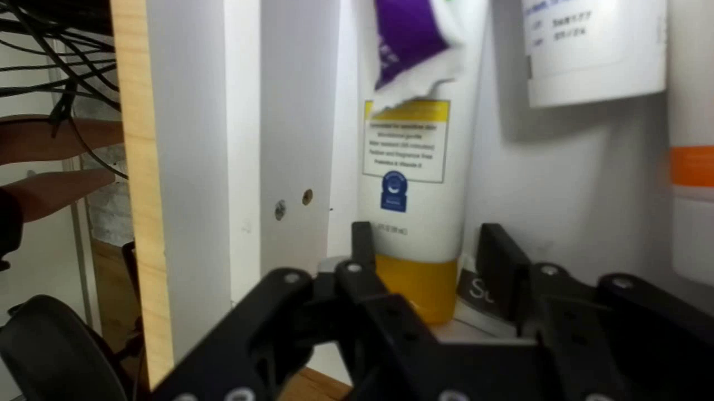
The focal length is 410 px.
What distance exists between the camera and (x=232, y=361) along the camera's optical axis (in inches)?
3.34

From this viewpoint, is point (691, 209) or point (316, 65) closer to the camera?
point (691, 209)

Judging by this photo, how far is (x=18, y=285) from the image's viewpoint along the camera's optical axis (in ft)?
5.066

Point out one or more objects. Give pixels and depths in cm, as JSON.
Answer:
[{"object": "purple packet", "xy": [410, 44], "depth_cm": 13.6}]

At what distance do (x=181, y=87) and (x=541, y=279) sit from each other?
0.139 metres

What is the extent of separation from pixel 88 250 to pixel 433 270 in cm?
189.6

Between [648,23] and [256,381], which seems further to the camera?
[648,23]

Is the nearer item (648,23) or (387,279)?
(648,23)

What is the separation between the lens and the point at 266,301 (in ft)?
0.346

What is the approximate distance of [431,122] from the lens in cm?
14.9

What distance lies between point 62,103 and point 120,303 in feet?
4.225

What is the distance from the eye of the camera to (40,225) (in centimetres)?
156.2

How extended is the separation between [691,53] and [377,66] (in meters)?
0.091

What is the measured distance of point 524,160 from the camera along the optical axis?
6.12 inches

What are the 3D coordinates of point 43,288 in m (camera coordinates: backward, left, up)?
(-1.625, 1.241, -0.340)

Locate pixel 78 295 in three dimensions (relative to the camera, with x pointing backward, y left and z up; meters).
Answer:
(-1.766, 1.197, -0.401)

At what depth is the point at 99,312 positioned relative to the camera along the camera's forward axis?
69.60 inches

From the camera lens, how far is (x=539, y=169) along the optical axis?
6.06 inches
